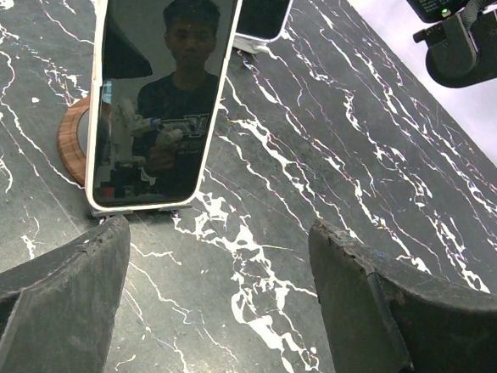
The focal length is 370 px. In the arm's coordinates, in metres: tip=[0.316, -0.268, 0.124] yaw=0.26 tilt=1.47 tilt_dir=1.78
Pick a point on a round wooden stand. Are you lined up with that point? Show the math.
Round wooden stand: pixel (72, 154)
Spot straight below the gripper: (138, 295)
Offset right in the image ≈ -0.059 m
Offset up in the image ≈ 0.085 m
Image right, in the arm's axes = (cos(yaw), sin(yaw)) = (cos(0.26), sin(0.26)) = (0.966, 0.257)
Image up, in the arm's axes = (-sin(yaw), cos(yaw)) = (-0.257, 0.966)
Move = offset right * image right + offset up * image up = -0.059 * (0.966, 0.257) + 0.085 * (-0.257, 0.966) = (-0.079, 0.067) m
Target = tip + move = (0.316, -0.268) + (-0.079, 0.067) = (0.237, -0.201) m
Length of the move = sqrt((-0.079)^2 + 0.067^2) = 0.104 m
Lined up (within 0.02 m)? 0.104 >= 0.02, so no
